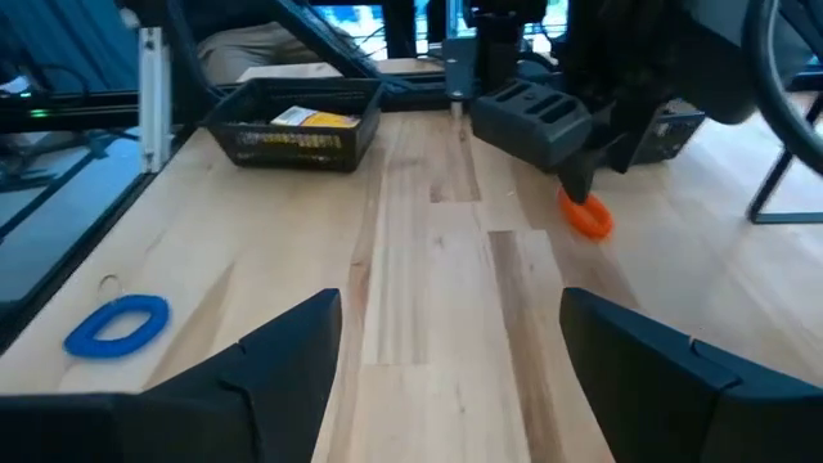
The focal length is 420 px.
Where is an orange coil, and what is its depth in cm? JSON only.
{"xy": [587, 216], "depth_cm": 32.4}
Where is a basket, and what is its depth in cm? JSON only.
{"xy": [259, 143], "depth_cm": 38.5}
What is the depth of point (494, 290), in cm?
28.1
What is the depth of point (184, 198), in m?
0.380
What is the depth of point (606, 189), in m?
0.358
